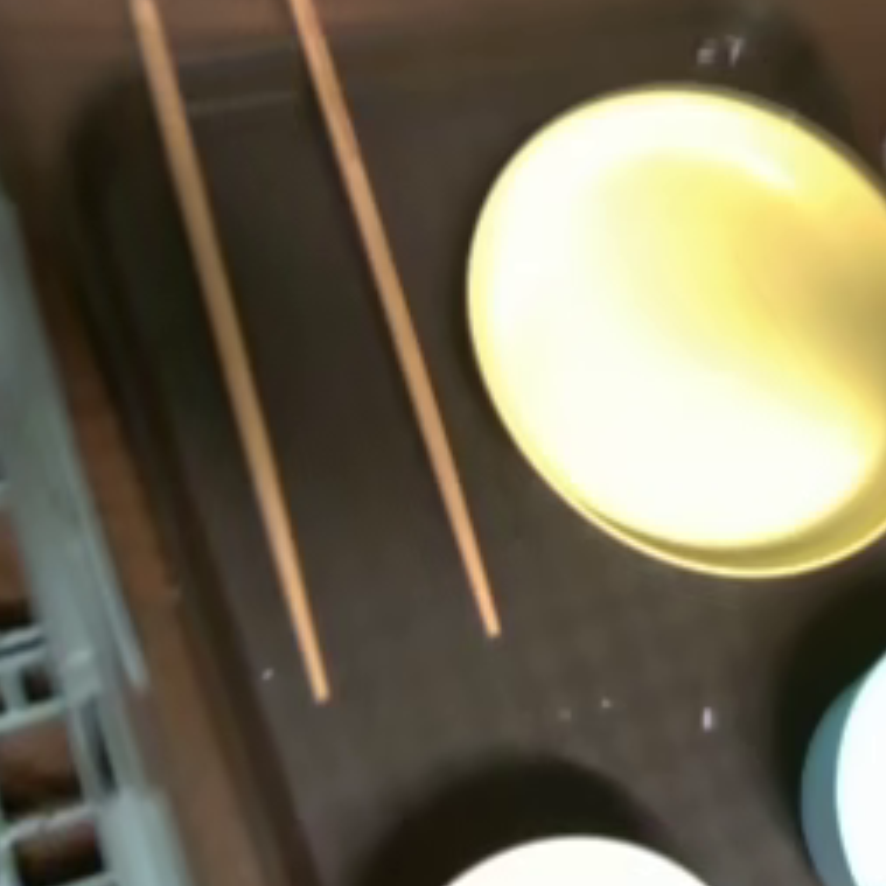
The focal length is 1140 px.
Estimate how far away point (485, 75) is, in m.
0.419
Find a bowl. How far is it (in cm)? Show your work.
Position in the image: (705, 306)
Endpoints: (595, 102), (825, 563)
Span in pixels = √((825 - 595)² + (563 - 102)²) = 515 px
Physical span ≈ 18.5 cm
Depth = focal length × physical span / span in pixels = 1140 × 18.5 / 515 = 41.0 cm
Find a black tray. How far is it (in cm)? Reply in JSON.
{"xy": [611, 723], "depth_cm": 37.5}
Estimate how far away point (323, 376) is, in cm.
37.6
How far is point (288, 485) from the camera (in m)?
0.364
